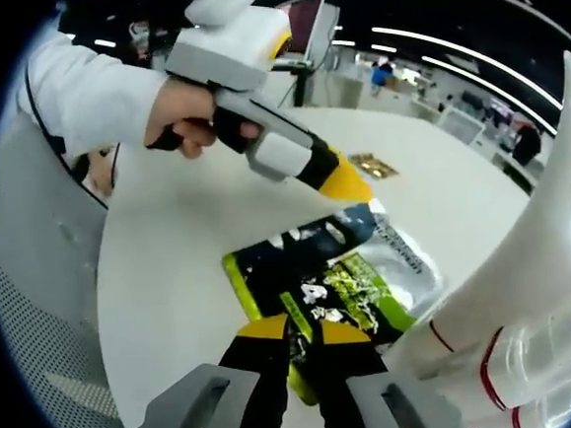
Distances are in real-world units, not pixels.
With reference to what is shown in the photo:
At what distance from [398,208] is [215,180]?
0.704 feet

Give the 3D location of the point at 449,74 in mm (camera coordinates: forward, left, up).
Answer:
(2555, -3263, 2990)

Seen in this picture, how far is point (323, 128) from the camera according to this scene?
0.40 m

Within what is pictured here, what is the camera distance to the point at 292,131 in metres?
0.12

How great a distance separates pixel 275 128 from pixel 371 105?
2.83 metres

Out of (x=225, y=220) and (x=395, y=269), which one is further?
(x=225, y=220)

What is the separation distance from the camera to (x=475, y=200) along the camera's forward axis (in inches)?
10.48

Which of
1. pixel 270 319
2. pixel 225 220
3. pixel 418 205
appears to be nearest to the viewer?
pixel 270 319

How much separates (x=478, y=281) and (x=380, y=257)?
9.7 centimetres

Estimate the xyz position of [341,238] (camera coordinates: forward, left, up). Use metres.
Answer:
(0.171, -0.047, -0.020)

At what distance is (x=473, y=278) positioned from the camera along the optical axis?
0.218 ft

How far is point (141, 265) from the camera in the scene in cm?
13.8

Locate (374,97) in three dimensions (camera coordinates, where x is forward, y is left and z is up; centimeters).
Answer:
(221.3, -110.4, 153.2)

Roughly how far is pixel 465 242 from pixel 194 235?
29.9 centimetres

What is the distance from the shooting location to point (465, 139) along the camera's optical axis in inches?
45.78

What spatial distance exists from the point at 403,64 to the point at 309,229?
5.22 meters

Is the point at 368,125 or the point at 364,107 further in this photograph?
the point at 364,107

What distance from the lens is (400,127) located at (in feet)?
1.72

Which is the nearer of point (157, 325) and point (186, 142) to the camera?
point (157, 325)

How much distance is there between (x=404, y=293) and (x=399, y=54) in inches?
208.52

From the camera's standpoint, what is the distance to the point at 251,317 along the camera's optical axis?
0.389 feet

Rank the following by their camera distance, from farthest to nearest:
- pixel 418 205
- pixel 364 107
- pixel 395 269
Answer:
pixel 364 107, pixel 418 205, pixel 395 269

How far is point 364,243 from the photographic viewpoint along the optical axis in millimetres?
168
